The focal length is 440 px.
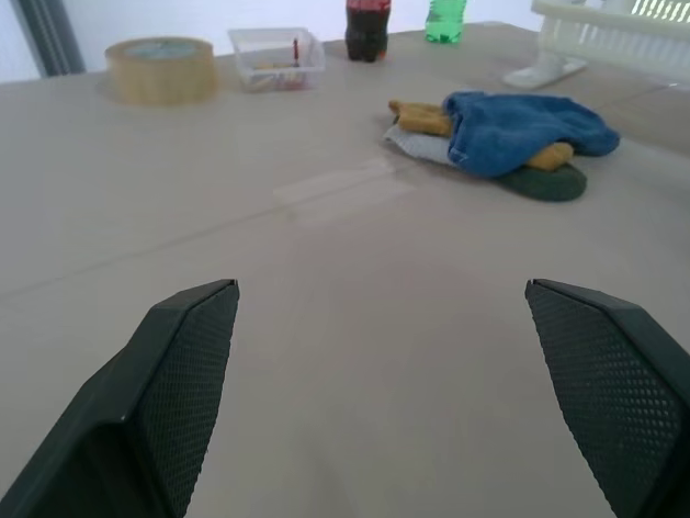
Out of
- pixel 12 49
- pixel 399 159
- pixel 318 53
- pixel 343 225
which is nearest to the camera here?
pixel 343 225

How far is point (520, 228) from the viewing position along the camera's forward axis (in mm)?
302

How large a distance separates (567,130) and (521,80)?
0.698ft

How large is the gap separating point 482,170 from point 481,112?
0.196 ft

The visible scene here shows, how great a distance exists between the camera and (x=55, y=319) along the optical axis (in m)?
0.221

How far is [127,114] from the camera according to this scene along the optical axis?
43.9 centimetres

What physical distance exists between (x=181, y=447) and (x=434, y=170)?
331 mm

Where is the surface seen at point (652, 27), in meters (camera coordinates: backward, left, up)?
(-0.383, -0.272, 0.205)

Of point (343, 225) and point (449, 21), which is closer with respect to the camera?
point (343, 225)

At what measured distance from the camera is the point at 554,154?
0.346 metres

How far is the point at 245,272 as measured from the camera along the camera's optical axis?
0.838ft

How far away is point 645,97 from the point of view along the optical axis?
53.2 cm

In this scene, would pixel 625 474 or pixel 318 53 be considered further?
pixel 318 53

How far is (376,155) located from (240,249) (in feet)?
0.552

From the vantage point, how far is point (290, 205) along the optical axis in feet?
1.030

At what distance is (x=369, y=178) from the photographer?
1.151 feet

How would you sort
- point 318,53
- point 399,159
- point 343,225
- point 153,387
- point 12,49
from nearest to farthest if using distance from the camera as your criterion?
point 153,387 < point 343,225 < point 399,159 < point 318,53 < point 12,49

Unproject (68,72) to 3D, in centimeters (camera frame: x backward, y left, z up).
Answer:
(-67.4, 43.6, 29.4)

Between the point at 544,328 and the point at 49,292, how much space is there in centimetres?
25.1

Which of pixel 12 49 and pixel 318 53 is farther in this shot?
pixel 12 49

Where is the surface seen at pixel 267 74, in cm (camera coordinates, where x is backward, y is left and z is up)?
(-48.3, 8.7, 20.7)

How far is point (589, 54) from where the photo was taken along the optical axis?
0.441m
